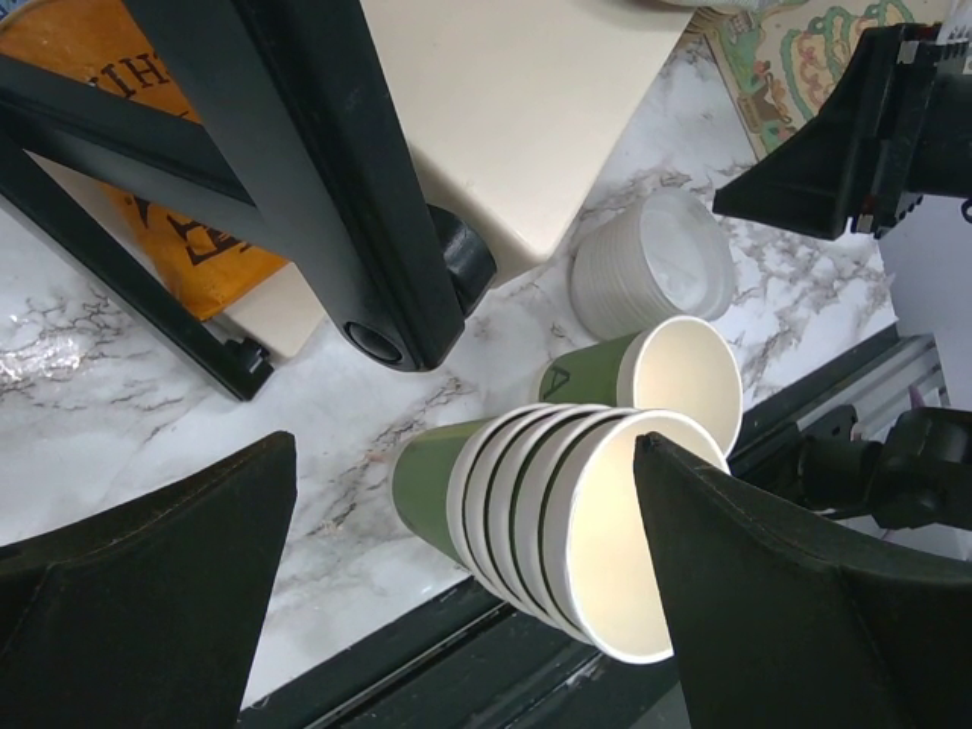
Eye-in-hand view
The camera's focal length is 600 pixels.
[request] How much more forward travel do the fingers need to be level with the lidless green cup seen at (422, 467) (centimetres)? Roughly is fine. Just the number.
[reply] 7
